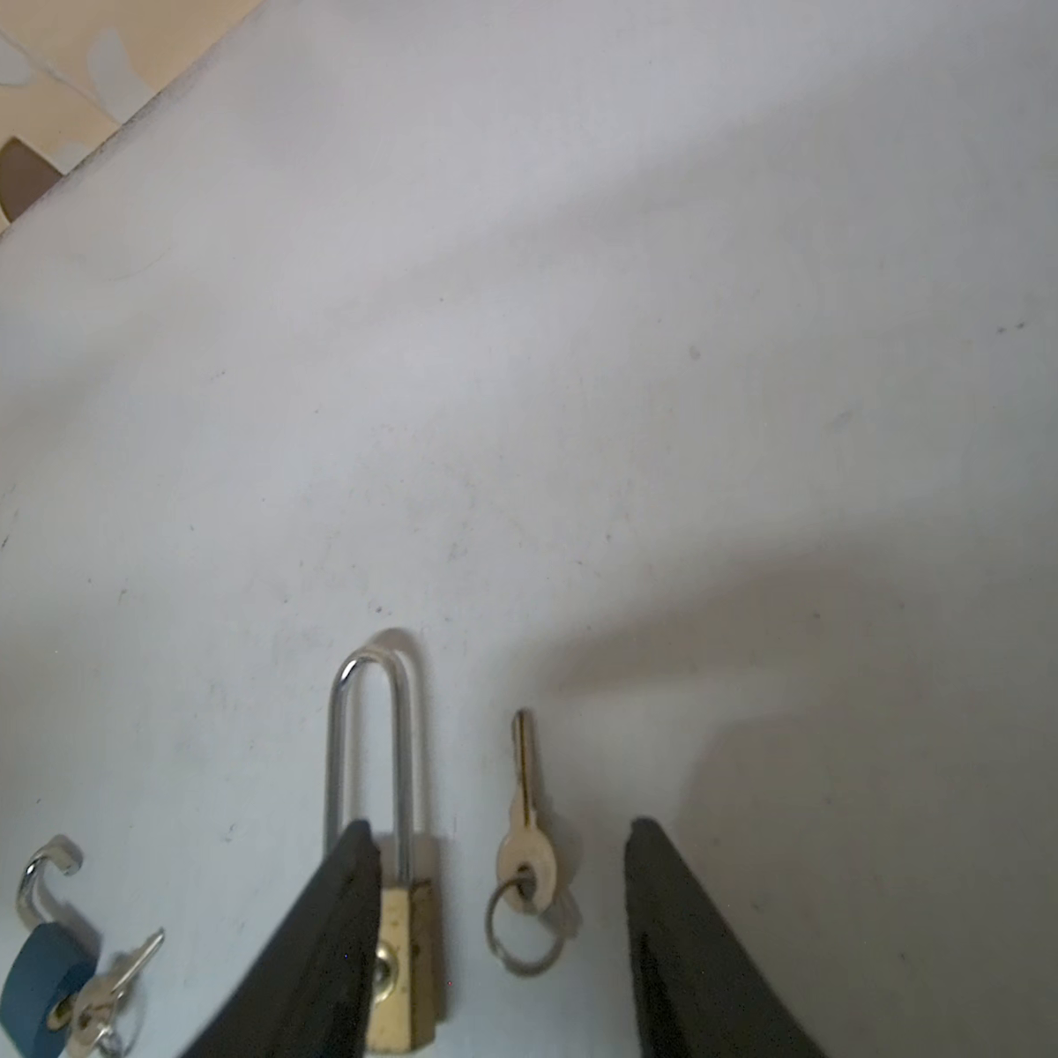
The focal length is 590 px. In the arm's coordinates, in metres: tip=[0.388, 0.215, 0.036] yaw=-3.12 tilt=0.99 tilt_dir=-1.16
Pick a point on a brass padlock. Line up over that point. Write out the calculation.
Brass padlock: at (402, 1011)
Spot straight below the gripper: (566, 840)
Offset right in the image ≈ -0.031 m
Offset up in the image ≈ -0.026 m
Image right, in the arm's axes = (cos(yaw), sin(yaw)) = (cos(-3.12), sin(-3.12)) = (-1.000, -0.022)
Image up, in the arm's axes = (-sin(yaw), cos(yaw)) = (0.022, -1.000)
Move = offset right × image right + offset up × image up = -0.031 × (-1.000, -0.022) + (-0.026) × (0.022, -1.000) = (0.030, 0.027) m
New position = tip + move = (0.388, 0.215) + (0.030, 0.027) = (0.418, 0.242) m
Length of the move = √(0.030² + 0.027²) = 0.040 m
Lined up to begin with (within 0.02 m)? 0.040 ≥ 0.02, so no
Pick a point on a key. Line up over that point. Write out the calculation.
Key: at (525, 850)
Spot straight below the gripper: (566, 840)
Offset right in the image ≈ -0.007 m
Offset up in the image ≈ -0.001 m
Image right, in the arm's axes = (cos(yaw), sin(yaw)) = (cos(-3.12), sin(-3.12)) = (-1.000, -0.022)
Image up, in the arm's axes = (-sin(yaw), cos(yaw)) = (0.022, -1.000)
Move = offset right × image right + offset up × image up = -0.007 × (-1.000, -0.022) + (-0.001) × (0.022, -1.000) = (0.007, 0.001) m
New position = tip + move = (0.388, 0.215) + (0.007, 0.001) = (0.395, 0.216) m
Length of the move = √(0.007² + 0.001²) = 0.007 m
Lined up to begin with (within 0.02 m)? 0.007 < 0.02, so yes
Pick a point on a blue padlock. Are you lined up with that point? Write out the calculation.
Blue padlock: at (55, 964)
Spot straight below the gripper: (566, 840)
Offset right in the image ≈ -0.160 m
Offset up in the image ≈ -0.033 m
Image right, in the arm's axes = (cos(yaw), sin(yaw)) = (cos(-3.12), sin(-3.12)) = (-1.000, -0.022)
Image up, in the arm's axes = (-sin(yaw), cos(yaw)) = (0.022, -1.000)
Move = offset right × image right + offset up × image up = -0.160 × (-1.000, -0.022) + (-0.033) × (0.022, -1.000) = (0.159, 0.037) m
New position = tip + move = (0.388, 0.215) + (0.159, 0.037) = (0.547, 0.252) m
Length of the move = √(0.159² + 0.037²) = 0.163 m
Lined up (within 0.02 m)? 0.163 ≥ 0.02, so no
